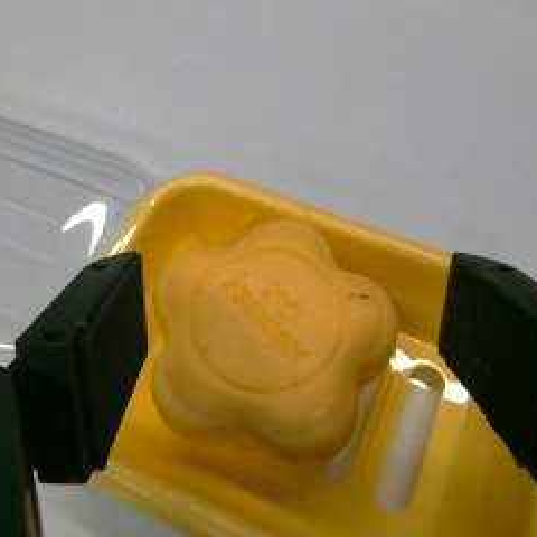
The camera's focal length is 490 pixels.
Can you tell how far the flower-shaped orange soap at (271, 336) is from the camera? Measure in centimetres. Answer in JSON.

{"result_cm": 11.5}

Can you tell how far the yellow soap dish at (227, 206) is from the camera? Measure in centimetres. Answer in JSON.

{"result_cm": 15.3}

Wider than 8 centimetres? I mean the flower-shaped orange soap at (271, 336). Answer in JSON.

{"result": false}

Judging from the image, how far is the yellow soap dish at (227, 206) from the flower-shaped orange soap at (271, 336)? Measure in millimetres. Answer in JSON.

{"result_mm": 53}

